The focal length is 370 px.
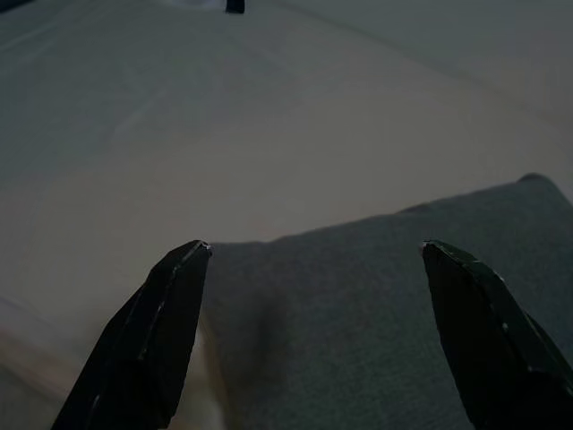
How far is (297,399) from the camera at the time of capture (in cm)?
19.8

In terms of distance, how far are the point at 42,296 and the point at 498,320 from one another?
0.369 m

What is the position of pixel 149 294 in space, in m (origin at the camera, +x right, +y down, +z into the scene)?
(-0.030, 0.017, 0.078)

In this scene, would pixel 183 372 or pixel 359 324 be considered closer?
pixel 183 372

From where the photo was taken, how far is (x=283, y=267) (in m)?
0.250

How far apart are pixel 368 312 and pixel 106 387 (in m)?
0.187

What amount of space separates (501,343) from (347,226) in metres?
0.210

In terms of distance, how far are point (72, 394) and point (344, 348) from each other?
17.2cm

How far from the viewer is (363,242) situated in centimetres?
26.8

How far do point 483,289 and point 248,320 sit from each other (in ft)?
0.576

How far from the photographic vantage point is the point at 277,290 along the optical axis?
0.779 ft

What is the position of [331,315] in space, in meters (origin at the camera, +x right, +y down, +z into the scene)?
(0.026, 0.063, 0.224)

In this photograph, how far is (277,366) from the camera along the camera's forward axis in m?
0.210

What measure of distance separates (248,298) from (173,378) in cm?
16.3

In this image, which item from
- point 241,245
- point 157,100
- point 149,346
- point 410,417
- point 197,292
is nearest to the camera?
point 149,346

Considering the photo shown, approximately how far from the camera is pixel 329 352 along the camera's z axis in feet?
0.690

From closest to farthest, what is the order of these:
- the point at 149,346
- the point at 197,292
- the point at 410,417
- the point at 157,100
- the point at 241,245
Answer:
the point at 149,346 → the point at 197,292 → the point at 410,417 → the point at 241,245 → the point at 157,100

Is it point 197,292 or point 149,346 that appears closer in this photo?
point 149,346

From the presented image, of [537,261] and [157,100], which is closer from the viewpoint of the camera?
[537,261]

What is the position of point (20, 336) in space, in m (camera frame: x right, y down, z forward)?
(-0.233, 0.107, 0.314)

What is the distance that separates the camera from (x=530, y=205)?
1.093 ft

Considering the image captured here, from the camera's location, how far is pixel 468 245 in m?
0.284

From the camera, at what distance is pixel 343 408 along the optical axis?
7.63 inches
